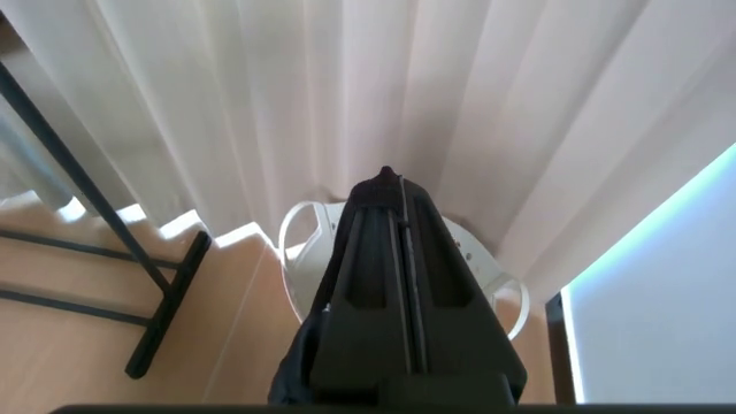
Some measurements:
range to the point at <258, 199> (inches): 37.5
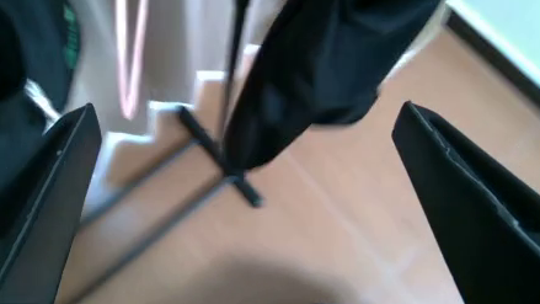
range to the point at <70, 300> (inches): 41.9
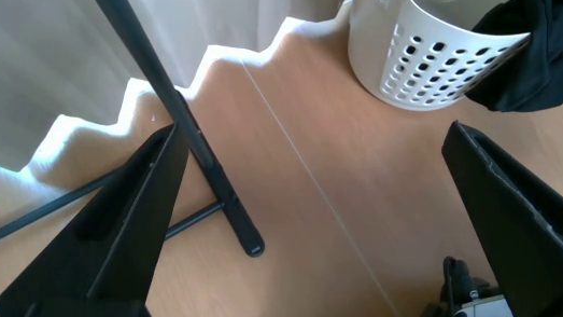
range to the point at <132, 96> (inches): 31.4
